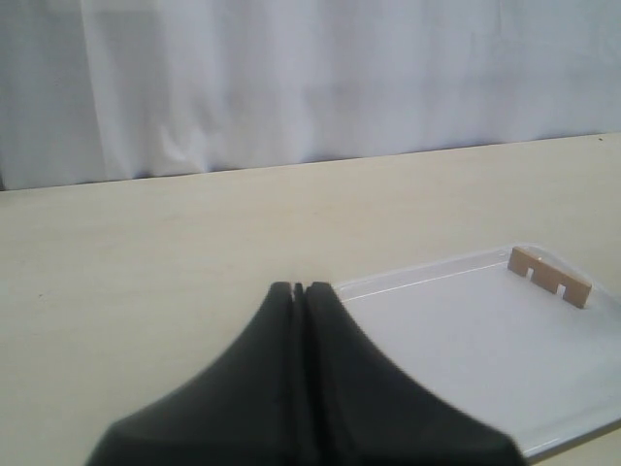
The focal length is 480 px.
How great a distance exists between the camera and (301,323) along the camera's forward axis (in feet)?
0.346

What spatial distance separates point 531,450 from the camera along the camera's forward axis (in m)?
0.293

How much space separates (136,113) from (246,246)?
25.8 centimetres

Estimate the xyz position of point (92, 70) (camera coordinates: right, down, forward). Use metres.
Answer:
(-0.265, -0.173, 0.592)

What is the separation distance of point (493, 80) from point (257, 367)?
733 mm

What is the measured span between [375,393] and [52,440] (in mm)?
331

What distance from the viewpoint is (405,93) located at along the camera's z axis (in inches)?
27.41

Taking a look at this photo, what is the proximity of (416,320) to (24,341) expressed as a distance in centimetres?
32.9

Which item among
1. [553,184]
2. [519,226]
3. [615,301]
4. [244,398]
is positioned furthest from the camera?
[553,184]

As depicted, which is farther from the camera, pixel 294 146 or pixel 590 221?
pixel 294 146

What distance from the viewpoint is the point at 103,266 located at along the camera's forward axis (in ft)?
1.631

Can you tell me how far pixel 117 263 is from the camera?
1.644 feet

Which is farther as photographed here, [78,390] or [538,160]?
[538,160]

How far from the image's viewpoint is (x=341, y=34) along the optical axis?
24.95 inches

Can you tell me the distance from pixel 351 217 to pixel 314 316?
0.468 m

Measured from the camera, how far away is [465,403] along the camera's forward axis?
32.6 centimetres

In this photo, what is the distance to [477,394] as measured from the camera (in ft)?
1.087

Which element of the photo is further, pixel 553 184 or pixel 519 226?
pixel 553 184

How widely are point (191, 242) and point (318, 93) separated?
0.282 m

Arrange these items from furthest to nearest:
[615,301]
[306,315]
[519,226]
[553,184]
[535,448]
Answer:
[553,184] → [519,226] → [615,301] → [535,448] → [306,315]

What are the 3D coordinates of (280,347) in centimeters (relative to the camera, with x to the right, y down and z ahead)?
(-0.5, 2.4, 8.6)

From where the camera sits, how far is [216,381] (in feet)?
0.234

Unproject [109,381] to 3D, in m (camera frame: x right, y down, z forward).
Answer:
(-0.150, 0.127, 0.363)
